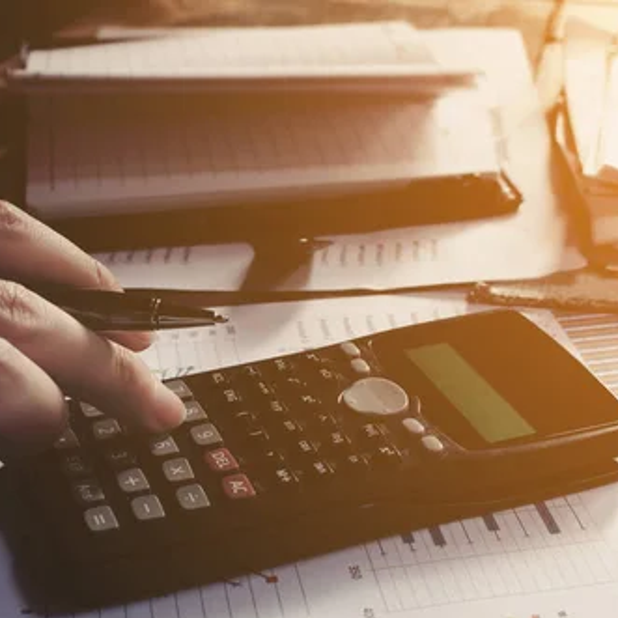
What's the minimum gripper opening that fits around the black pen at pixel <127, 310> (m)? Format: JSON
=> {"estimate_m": 0.009}
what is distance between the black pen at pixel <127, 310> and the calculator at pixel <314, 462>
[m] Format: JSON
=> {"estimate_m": 0.062}
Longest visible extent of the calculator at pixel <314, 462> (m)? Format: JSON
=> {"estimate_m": 0.150}
